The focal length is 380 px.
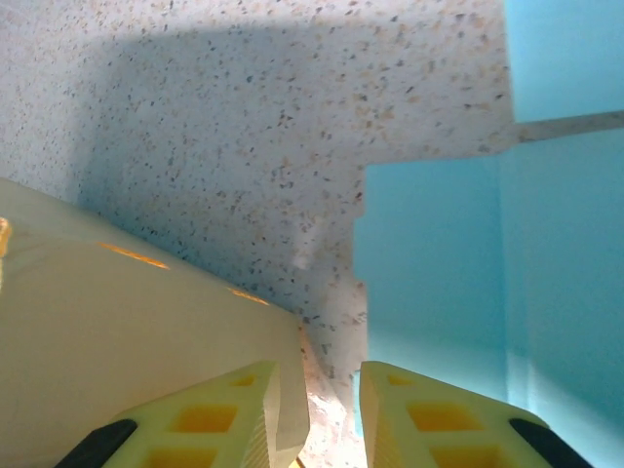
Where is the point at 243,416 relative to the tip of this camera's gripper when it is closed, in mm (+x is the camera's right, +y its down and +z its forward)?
(-13, -4, -28)

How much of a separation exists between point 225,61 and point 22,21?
277mm

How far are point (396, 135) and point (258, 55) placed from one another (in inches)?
3.03

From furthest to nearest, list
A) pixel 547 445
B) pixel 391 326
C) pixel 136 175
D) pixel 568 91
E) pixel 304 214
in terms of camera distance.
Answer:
pixel 136 175
pixel 304 214
pixel 391 326
pixel 568 91
pixel 547 445

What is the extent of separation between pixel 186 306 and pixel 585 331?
0.326 ft

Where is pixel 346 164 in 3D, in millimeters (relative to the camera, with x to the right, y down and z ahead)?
(12, -26, 136)

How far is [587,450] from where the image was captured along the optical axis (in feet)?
0.30

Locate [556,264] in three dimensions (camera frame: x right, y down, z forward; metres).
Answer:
(0.062, 0.007, 0.097)

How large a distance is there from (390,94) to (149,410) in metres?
0.11

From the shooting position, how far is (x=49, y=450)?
6.2 cm

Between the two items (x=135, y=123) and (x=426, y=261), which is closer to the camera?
(x=426, y=261)

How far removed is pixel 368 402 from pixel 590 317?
2.37 inches

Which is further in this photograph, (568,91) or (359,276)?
(359,276)

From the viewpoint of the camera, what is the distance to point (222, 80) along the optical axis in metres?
0.17

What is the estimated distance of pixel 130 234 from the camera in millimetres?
217

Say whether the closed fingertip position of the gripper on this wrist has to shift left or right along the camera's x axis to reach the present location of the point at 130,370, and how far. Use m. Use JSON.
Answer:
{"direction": "left", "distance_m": 0.039}

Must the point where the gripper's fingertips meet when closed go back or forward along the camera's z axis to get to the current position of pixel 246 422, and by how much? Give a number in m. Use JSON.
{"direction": "back", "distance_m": 0.030}

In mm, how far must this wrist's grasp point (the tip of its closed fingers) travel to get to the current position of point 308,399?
56

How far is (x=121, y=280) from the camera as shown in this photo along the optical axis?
83mm

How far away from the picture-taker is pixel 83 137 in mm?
255

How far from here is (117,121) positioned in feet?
0.75

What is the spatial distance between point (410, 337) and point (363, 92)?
0.08 metres

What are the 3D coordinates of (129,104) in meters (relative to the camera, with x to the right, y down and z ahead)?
(-0.108, -0.078, 0.222)

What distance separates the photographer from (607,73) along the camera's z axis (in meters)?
0.08

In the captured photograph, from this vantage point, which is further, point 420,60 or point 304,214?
point 304,214

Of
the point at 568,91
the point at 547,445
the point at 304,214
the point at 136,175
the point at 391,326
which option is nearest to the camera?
the point at 547,445

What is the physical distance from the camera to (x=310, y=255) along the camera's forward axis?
0.14 m
